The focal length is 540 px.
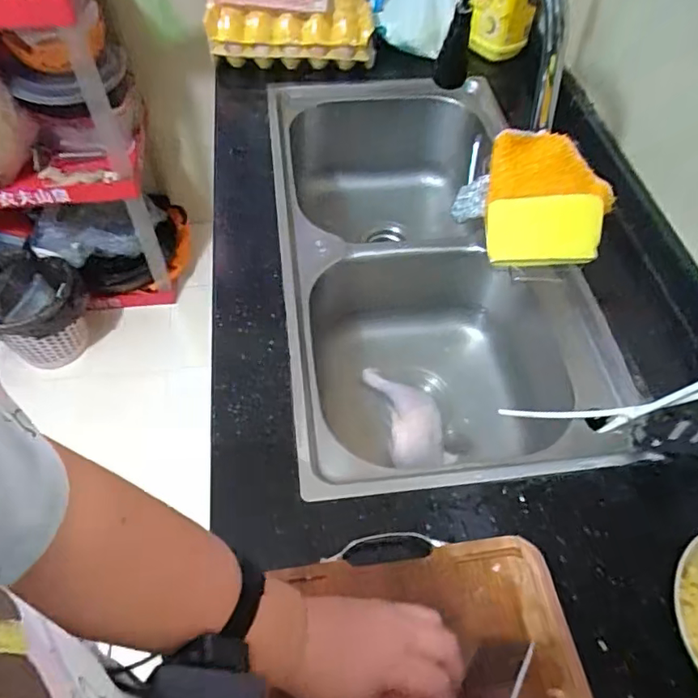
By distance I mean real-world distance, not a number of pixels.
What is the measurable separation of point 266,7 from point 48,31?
490mm

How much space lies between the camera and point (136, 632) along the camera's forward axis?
343mm

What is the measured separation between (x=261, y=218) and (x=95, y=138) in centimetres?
87.9

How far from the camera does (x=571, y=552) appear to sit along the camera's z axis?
52.2 centimetres

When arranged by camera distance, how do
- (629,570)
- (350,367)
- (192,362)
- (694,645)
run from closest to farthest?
1. (694,645)
2. (629,570)
3. (350,367)
4. (192,362)

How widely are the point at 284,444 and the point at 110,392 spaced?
3.923ft

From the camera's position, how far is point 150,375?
1622 mm

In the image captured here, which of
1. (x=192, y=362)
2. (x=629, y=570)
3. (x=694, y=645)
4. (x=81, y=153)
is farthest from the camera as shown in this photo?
(x=192, y=362)

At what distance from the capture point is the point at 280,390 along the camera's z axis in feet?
1.993

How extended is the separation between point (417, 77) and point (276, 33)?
26.9 cm

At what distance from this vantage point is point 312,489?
54.8 centimetres

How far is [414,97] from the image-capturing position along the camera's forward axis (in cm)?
105.0

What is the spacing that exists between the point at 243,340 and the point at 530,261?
34.1 centimetres

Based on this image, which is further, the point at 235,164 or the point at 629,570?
the point at 235,164

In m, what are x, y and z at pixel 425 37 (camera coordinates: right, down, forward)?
(0.146, -0.595, 1.039)

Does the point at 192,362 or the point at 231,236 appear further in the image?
the point at 192,362

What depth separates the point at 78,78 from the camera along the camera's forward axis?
4.049 feet

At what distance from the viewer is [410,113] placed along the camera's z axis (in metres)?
1.074

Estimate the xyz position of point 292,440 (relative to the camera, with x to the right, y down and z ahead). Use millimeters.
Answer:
(-59, 95, 570)

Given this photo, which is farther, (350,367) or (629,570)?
(350,367)

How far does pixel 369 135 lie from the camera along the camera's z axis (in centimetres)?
111.3

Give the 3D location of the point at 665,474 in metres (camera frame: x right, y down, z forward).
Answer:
(0.317, 0.126, 0.545)

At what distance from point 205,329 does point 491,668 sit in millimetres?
1455
